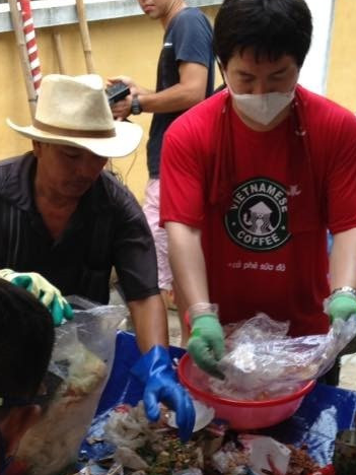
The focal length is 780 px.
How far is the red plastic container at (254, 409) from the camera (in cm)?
205.5
